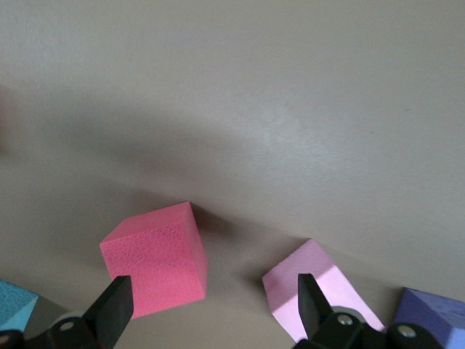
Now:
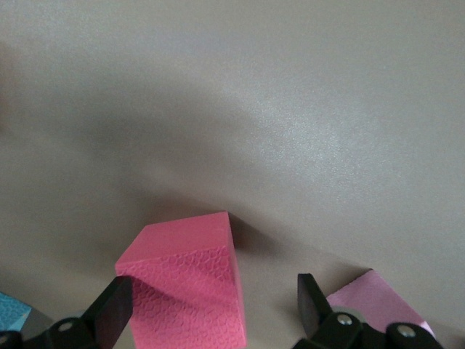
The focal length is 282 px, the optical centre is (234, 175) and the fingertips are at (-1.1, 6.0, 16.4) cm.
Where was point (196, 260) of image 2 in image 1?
[159, 234]
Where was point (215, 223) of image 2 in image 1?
[178, 210]
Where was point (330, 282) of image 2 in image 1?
[278, 252]
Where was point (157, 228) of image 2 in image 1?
[134, 219]
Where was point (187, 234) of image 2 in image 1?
[156, 219]
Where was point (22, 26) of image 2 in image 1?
[19, 72]
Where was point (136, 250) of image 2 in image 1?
[116, 233]
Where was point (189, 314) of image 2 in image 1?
[157, 276]
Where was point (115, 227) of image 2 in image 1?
[102, 223]
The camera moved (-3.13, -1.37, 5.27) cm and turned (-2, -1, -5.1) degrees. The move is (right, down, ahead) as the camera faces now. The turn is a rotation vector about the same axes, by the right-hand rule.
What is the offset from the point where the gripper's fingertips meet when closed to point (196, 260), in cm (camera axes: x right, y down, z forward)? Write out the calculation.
Match in image 1: (159, 234)
Lens distortion: small
Corrected for the turn = (159, 234) rotated by (2, 1, 5.1) degrees = (160, 217)
Shift in y = 217 - 260 = -43 px
Pixels from centre = 217 - 175 = 42 px
Depth = (focal length × move down - pixels from centre × move ahead) / shift = (282 × (-1.37) - 42 × 5.27) / (-43) = (-386.34 - 221.34) / (-43) = -607.68 / (-43) = 14.1 cm
Right of the camera = (x - centre x) × depth / focal length = (196 - 234) × 14.1 / 282 = -1.9 cm
Down from the camera = (y - centre y) × depth / focal length = (260 - 175) × 14.1 / 282 = 4.2 cm
Offset = (right, down, depth) - fingertips = (-1.9, 4.2, 14.1) - (-1.1, 6.0, 16.4) = (-0.8, -1.8, -2.3) cm
Would the fingertips close on that exact spot? no
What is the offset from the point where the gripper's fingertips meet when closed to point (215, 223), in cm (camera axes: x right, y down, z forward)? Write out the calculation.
Match in image 1: (178, 210)
Lens distortion: small
Corrected for the turn = (178, 210) rotated by (2, 1, 5.1) degrees = (181, 195)
Shift in x = 181 - 215 = -34 px
Pixels from centre = 181 - 234 = -53 px
Depth = (focal length × move right - pixels from centre × move ahead) / shift = (282 × (-3.13) - (-53) × 5.27) / (-34) = (-882.66 - (-279.31)) / (-34) = -603.35 / (-34) = 17.7 cm
Right of the camera = (x - centre x) × depth / focal length = (215 - 234) × 17.7 / 282 = -1.2 cm
Down from the camera = (y - centre y) × depth / focal length = (223 - 175) × 17.7 / 282 = 3.0 cm
Offset = (right, down, depth) - fingertips = (-1.2, 3.0, 17.7) - (-1.1, 6.0, 16.4) = (-0.1, -3.0, 1.3) cm
Would the fingertips close on that exact spot? no
